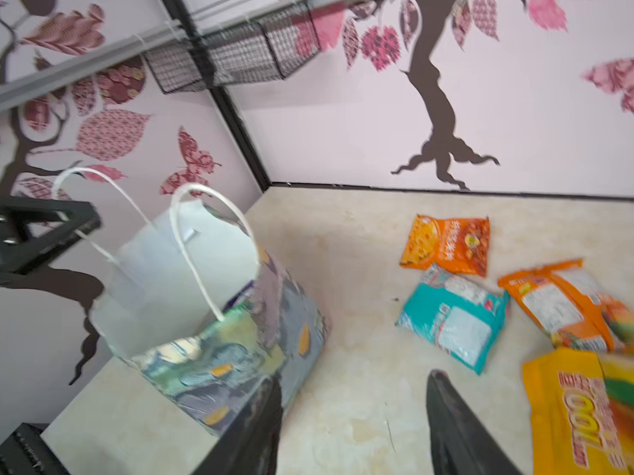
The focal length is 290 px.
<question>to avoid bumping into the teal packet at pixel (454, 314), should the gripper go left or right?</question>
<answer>left</answer>
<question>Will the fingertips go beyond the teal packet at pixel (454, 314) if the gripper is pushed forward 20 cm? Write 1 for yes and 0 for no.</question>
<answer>0</answer>
